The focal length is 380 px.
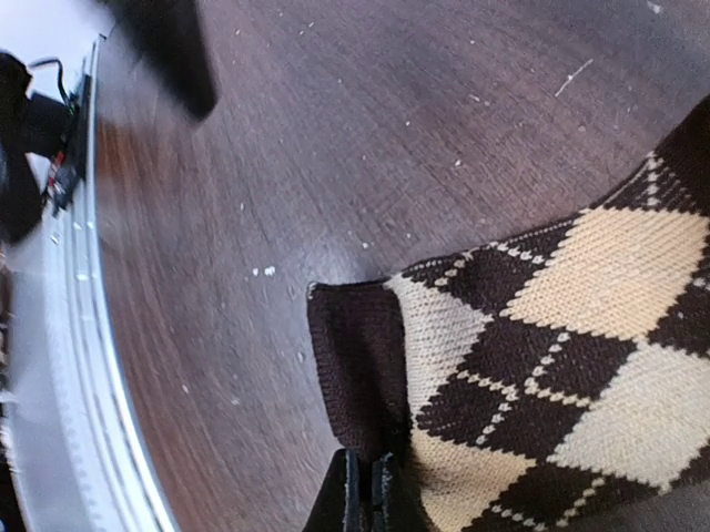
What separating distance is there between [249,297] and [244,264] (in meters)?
0.013

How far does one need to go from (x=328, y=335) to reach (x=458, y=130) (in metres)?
0.069

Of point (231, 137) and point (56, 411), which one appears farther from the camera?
point (56, 411)

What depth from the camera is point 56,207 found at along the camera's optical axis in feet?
0.904

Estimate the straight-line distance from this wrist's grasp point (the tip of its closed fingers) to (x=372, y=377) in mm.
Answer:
26

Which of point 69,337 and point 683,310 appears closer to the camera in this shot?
point 683,310

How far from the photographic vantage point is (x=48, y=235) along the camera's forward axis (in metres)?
0.296

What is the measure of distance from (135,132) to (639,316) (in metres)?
0.281

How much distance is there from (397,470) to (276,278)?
0.076 metres

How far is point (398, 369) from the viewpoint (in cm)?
9.4

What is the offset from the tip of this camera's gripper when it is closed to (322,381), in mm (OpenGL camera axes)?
(-12, 24, -3)

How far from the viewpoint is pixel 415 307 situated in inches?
3.66

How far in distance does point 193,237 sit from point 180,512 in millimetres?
133

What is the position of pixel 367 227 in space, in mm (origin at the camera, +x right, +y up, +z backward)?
(2, 11, -114)

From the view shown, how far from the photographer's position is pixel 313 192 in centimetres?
12.6

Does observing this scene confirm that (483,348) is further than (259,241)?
No

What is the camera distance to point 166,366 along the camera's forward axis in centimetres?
15.5

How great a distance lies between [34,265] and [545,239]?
1.554 ft

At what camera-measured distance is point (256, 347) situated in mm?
128

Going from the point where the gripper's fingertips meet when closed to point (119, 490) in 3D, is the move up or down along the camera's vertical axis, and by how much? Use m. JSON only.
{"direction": "down", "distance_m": 0.084}

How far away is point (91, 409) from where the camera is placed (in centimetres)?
19.3

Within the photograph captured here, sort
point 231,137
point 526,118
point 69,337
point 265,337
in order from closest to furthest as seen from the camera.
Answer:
point 526,118, point 265,337, point 231,137, point 69,337

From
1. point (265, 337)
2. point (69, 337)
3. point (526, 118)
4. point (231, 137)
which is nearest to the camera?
point (526, 118)

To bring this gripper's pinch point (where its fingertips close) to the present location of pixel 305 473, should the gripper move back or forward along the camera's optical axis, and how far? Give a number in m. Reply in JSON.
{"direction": "forward", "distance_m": 0.018}

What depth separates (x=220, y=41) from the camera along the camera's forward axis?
183 millimetres

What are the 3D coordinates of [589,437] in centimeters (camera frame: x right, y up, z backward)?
(5.1, -3.9, -6.7)

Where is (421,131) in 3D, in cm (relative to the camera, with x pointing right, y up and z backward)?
(1.9, 4.1, -11.0)
